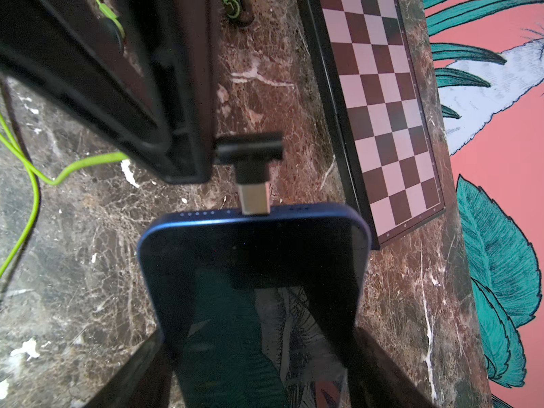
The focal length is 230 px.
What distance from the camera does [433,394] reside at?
31.9 cm

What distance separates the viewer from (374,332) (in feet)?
0.897

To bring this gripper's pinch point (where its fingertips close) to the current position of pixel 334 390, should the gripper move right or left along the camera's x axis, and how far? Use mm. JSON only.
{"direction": "right", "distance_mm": 32}

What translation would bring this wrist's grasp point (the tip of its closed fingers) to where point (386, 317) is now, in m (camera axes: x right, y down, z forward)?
(0.144, 0.077, 0.192)

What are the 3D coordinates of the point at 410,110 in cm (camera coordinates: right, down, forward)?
(16.8, -10.6, 29.5)

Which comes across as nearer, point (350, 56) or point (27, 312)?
point (27, 312)

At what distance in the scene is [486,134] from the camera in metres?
0.386

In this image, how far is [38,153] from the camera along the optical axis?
137 millimetres

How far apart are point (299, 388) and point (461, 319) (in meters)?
0.403

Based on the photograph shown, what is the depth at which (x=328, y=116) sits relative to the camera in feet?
0.845

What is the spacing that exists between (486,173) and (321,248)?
46.5 cm

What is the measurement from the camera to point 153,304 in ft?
0.235

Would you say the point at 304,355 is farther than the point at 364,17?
No

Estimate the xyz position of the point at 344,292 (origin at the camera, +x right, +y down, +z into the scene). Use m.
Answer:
(0.023, 0.027, 0.076)

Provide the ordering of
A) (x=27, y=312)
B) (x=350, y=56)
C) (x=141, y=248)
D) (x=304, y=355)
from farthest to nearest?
(x=350, y=56)
(x=27, y=312)
(x=304, y=355)
(x=141, y=248)

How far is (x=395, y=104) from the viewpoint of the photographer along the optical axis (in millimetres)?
281

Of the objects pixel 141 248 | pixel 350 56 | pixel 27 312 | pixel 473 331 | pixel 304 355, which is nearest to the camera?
pixel 141 248

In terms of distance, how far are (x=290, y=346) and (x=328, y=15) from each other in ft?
0.913

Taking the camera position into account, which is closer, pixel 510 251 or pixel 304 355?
pixel 304 355

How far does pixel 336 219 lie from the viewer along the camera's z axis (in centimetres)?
6.5

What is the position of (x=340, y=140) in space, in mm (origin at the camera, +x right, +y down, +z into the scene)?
(72, -63, 251)

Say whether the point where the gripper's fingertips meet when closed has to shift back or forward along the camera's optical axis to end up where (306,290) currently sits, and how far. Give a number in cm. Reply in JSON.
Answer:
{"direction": "back", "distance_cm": 2.0}

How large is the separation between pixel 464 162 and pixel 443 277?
192 millimetres

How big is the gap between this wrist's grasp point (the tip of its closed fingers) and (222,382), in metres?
0.021

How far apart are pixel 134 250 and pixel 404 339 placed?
0.329 m

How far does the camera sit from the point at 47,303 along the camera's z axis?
132 mm

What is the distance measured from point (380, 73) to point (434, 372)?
14.62 inches
